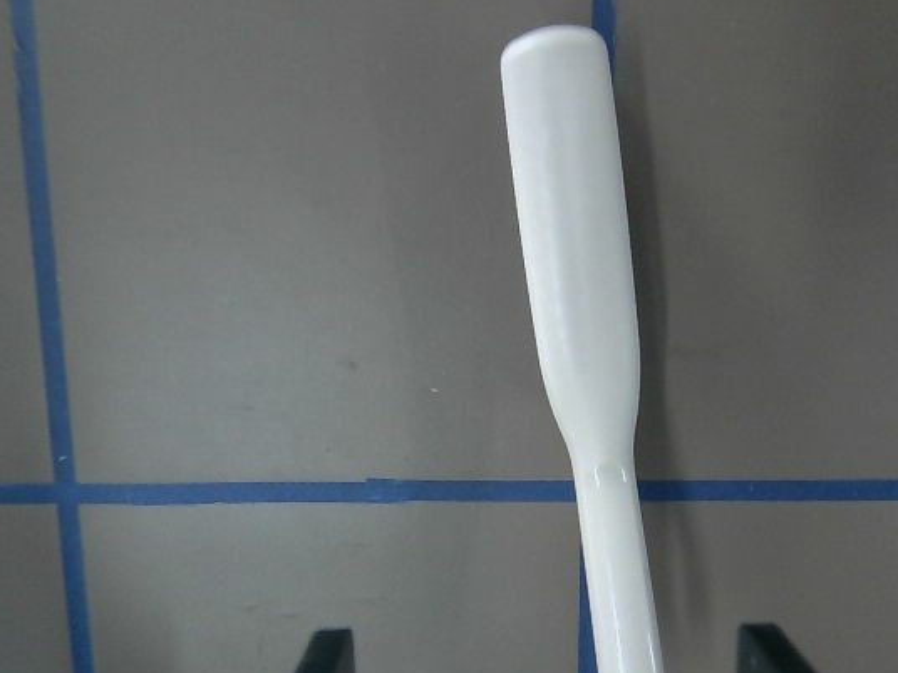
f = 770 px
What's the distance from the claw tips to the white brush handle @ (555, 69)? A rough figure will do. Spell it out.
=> Twenty centimetres
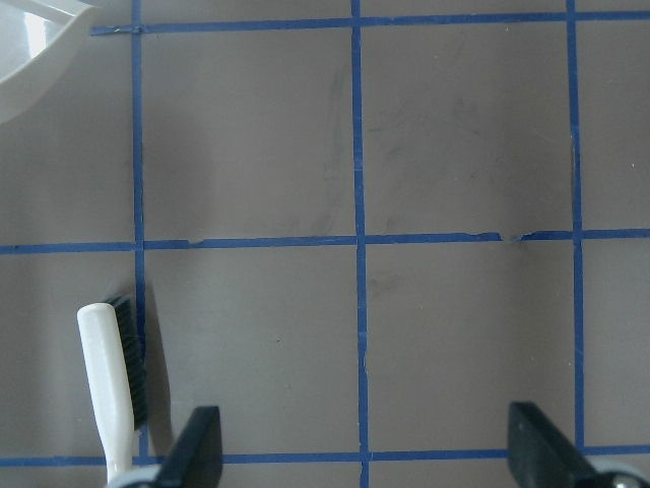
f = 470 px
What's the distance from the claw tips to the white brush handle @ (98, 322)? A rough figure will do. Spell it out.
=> Thirty-nine centimetres
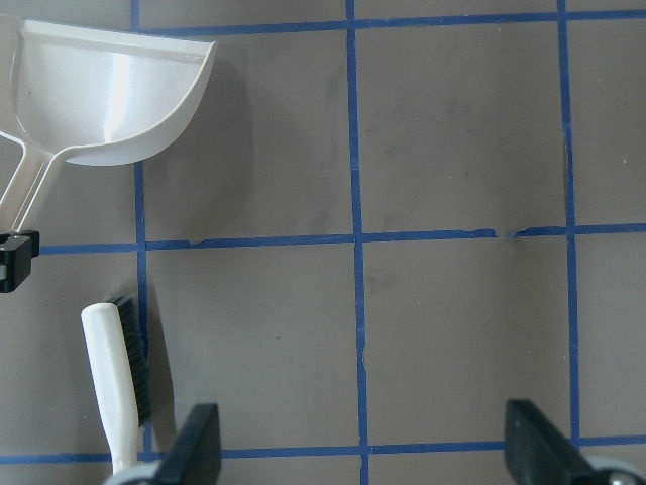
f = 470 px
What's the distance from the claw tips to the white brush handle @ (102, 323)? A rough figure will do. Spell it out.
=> Forty centimetres
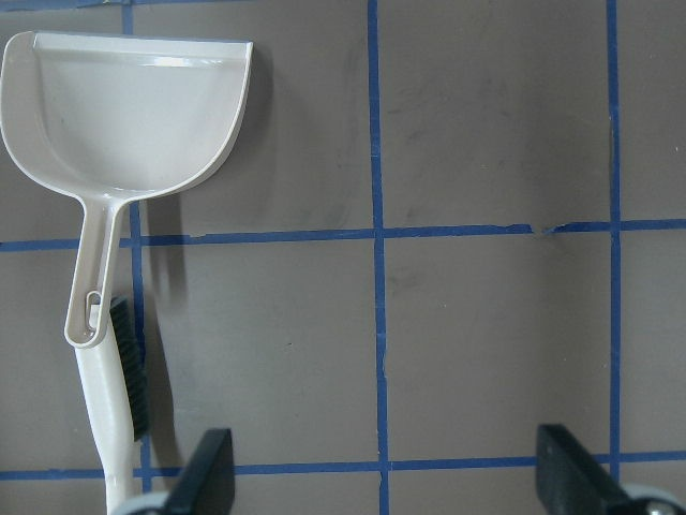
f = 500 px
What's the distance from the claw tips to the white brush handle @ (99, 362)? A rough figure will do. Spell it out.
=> Thirty-eight centimetres
